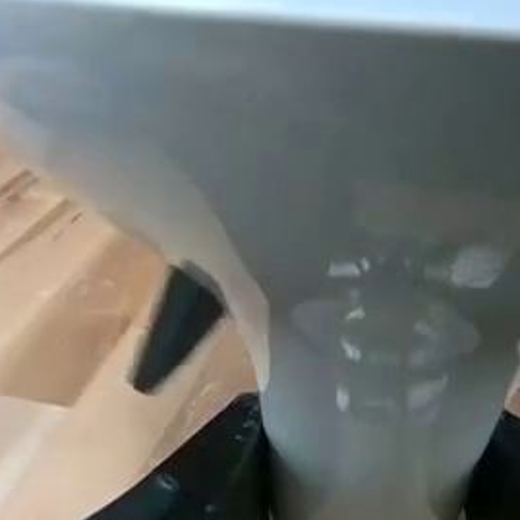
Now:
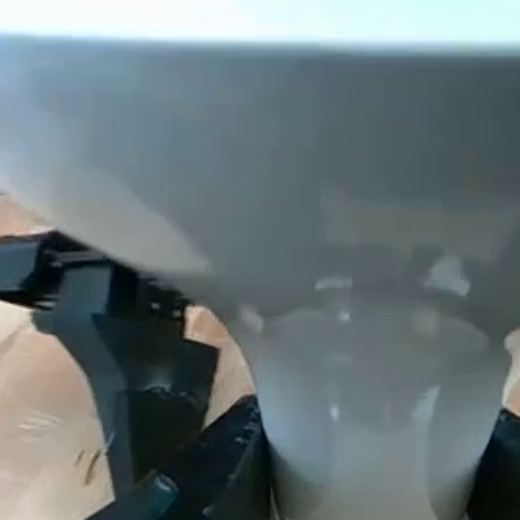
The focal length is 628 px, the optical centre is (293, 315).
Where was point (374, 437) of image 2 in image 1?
moved
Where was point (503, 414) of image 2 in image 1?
on the gripper
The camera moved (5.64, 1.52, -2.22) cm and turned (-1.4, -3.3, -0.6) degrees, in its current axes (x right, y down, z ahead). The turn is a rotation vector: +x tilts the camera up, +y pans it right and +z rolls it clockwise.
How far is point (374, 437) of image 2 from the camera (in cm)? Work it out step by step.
In image 1: it moved, so can't triangulate
Depth by eye: about 7.3 cm
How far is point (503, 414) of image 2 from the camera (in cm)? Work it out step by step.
In image 1: it moves with the camera, so can't triangulate
Depth by eye: about 9.4 cm
